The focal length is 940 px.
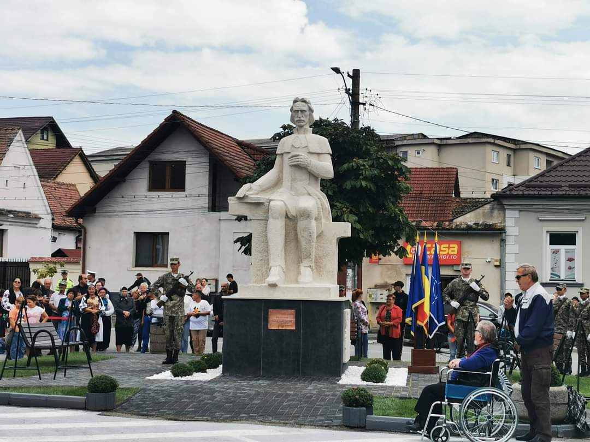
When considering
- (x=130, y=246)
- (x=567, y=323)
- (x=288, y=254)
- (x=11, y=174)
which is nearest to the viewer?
(x=288, y=254)

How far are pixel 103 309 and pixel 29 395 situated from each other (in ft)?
27.0

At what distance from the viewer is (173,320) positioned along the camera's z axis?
16859 mm

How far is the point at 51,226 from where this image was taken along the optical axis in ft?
155

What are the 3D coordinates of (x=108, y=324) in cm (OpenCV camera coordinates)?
(-419, 235, 2128)

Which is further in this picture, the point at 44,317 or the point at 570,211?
the point at 570,211

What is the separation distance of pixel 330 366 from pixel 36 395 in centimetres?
457

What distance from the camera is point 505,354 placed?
11.3 m

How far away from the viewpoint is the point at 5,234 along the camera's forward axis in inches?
1751

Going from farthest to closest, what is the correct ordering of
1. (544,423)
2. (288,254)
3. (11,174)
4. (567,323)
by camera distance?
1. (11,174)
2. (567,323)
3. (288,254)
4. (544,423)

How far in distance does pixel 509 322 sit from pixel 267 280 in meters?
6.53

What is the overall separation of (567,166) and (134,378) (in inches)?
887

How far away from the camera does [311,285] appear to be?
1510 centimetres

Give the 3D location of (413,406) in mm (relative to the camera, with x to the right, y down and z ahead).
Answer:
(1470, 2312, 11734)

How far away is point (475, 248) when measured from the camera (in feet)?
110

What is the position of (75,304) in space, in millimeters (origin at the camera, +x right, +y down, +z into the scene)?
(-4464, 1691, 19172)

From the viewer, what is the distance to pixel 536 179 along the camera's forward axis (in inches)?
1284

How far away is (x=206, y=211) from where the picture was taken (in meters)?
37.1

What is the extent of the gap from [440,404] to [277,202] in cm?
586

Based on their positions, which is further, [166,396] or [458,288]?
[458,288]

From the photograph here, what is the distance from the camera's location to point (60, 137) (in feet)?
212

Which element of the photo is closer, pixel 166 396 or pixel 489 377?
pixel 489 377

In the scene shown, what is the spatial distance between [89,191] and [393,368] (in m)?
24.5
